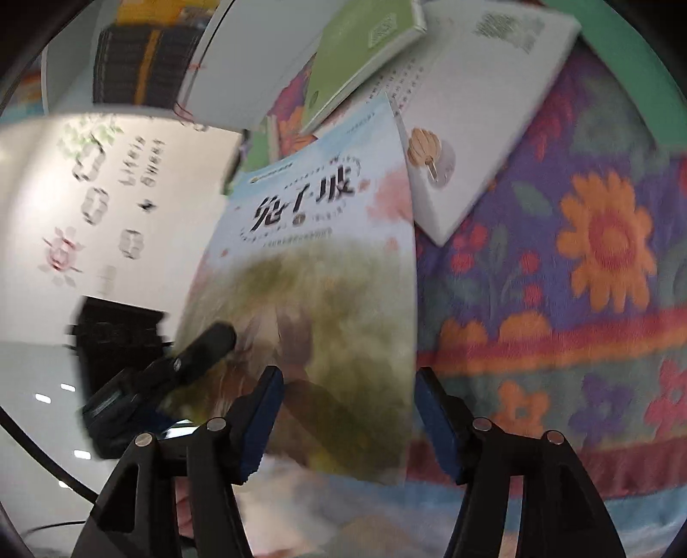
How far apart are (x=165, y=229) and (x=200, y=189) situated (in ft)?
1.18

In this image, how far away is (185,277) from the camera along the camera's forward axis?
1.30 meters

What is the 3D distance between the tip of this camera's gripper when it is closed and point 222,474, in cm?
8.4

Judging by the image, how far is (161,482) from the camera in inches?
1.92

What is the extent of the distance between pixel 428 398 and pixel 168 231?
63.83 inches

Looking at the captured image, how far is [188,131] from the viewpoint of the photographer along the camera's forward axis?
1.36 metres

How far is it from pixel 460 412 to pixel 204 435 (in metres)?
0.08

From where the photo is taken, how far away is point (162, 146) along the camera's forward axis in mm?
1231

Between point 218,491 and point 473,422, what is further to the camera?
point 473,422

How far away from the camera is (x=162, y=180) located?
1234 millimetres

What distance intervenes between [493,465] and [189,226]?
65.90 inches

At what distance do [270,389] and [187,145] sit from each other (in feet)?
6.41

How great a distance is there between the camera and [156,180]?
3.959 feet

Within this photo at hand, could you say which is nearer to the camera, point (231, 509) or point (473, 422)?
point (231, 509)

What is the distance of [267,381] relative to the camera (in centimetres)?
9.9

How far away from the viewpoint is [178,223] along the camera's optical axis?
4.255ft

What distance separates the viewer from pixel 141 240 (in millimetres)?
1140

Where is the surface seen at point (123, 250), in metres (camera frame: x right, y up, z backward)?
(-1.214, 0.261, -1.066)

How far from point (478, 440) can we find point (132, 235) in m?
1.65

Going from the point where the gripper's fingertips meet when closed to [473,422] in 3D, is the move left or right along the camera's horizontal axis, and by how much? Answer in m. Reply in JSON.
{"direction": "right", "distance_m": 0.041}

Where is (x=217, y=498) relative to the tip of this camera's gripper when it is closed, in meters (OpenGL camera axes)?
(-0.030, -0.010, 0.086)

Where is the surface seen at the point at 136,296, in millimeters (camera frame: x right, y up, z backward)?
(-1116, 8, -1104)

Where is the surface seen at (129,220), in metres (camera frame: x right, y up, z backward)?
(-1.224, 0.441, -1.091)
